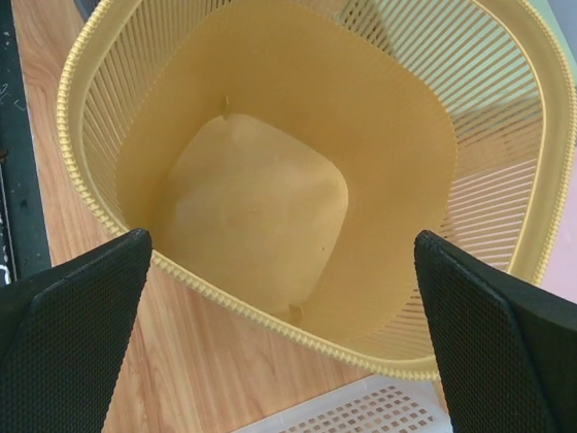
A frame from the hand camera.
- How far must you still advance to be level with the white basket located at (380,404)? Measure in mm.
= 37
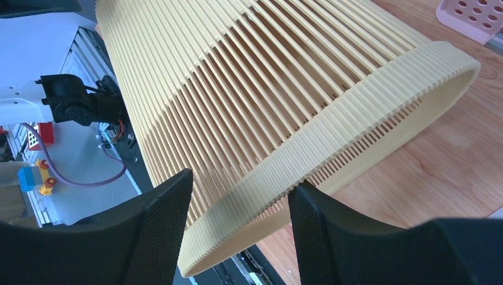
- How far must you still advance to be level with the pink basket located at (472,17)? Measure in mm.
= 180
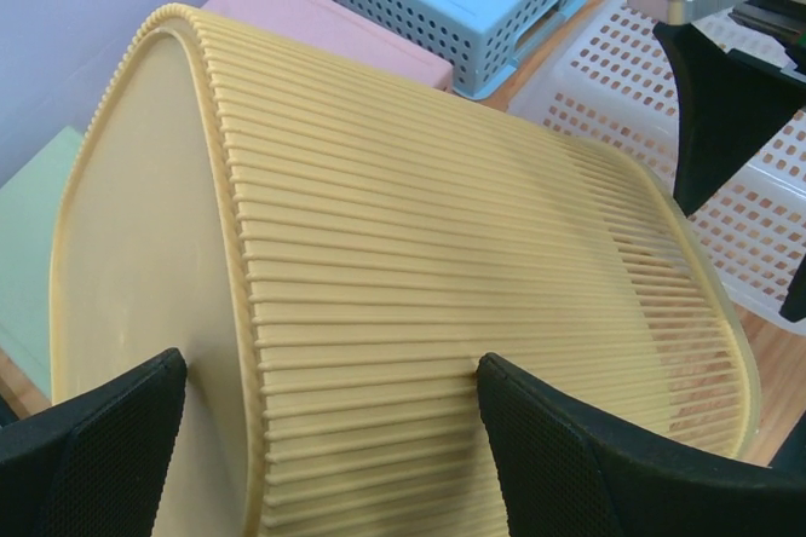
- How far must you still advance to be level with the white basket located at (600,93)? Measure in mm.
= 321
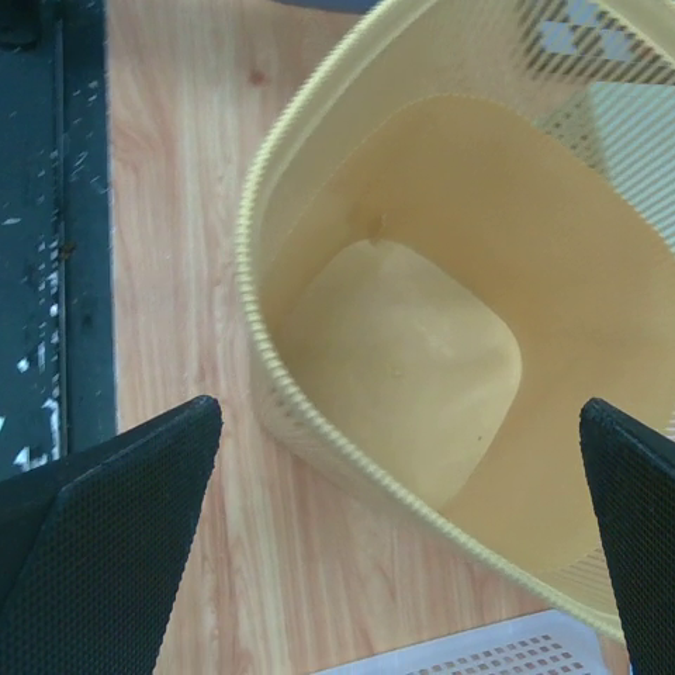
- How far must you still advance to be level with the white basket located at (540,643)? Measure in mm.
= 39
